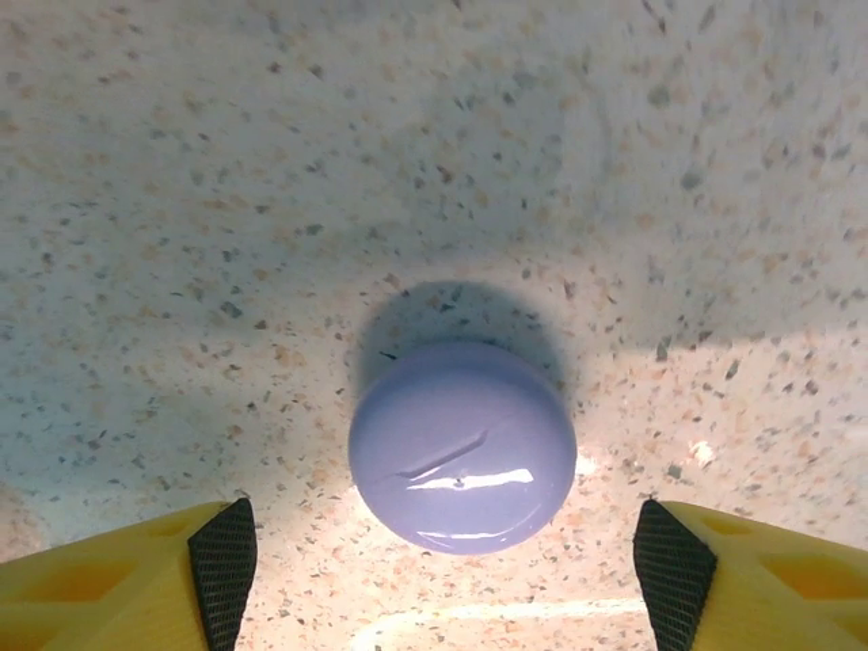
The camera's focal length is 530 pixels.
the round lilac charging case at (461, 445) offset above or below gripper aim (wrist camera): up: 0.004 meters
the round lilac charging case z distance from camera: 0.107 meters
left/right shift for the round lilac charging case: right: 0.004 meters
